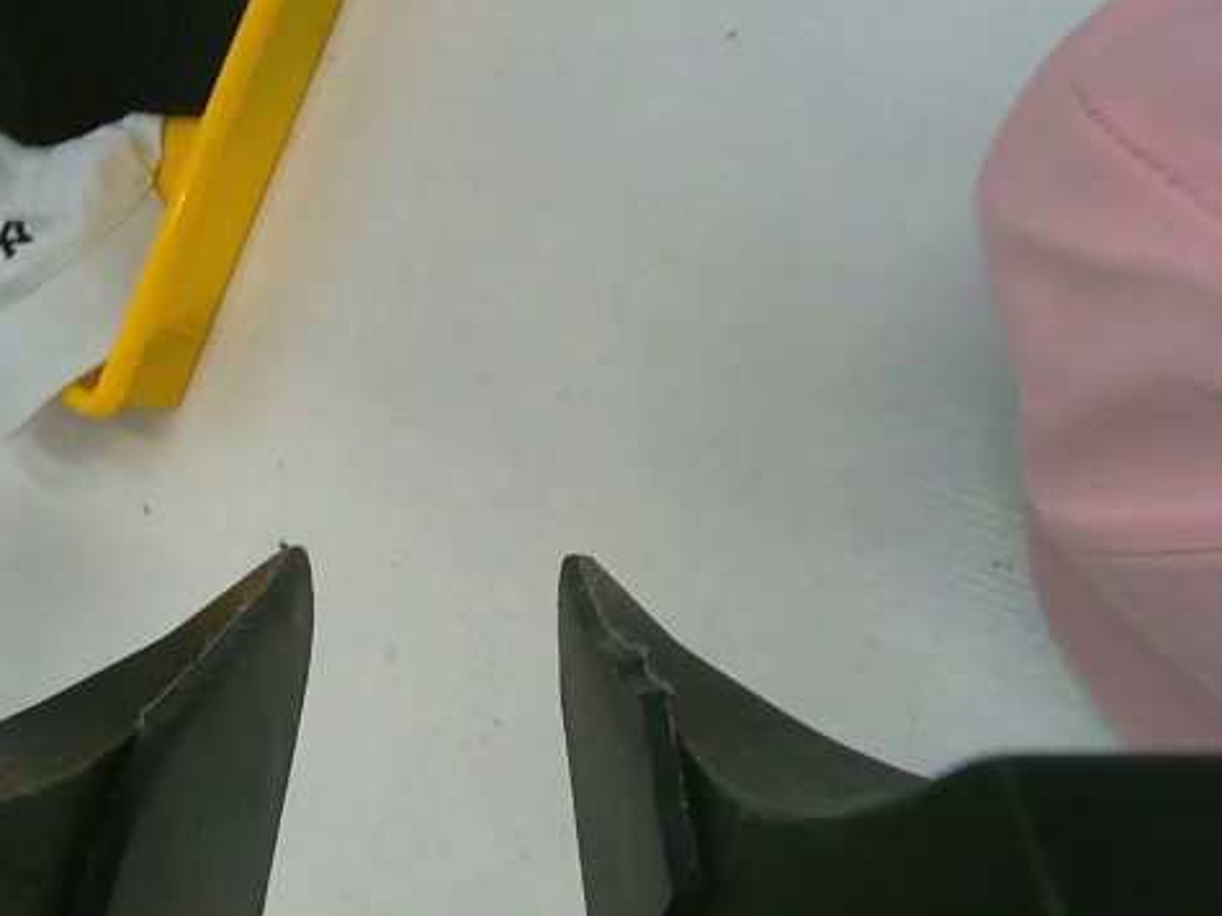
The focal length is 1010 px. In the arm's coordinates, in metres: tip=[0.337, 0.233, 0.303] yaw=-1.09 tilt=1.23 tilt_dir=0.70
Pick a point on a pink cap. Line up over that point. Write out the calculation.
Pink cap: pixel (1138, 178)
Going straight down, the gripper lands at: (848, 681)
Error right in the picture ≈ 0.100 m
Error up in the picture ≈ 0.064 m
Picture right, in the arm's axes = (cos(yaw), sin(yaw)) = (cos(-1.09), sin(-1.09)) = (0.462, -0.887)
Picture up, in the arm's axes = (-sin(yaw), cos(yaw)) = (0.887, 0.462)
Move = error right × picture right + error up × picture up = 0.100 × (0.462, -0.887) + 0.064 × (0.887, 0.462) = (0.103, -0.059) m
New position = tip + move = (0.337, 0.233) + (0.103, -0.059) = (0.440, 0.174) m
Distance to move = √(0.103² + (-0.059)²) = 0.119 m
Lined up before the move (within 0.02 m)? 0.119 ≥ 0.02, so no
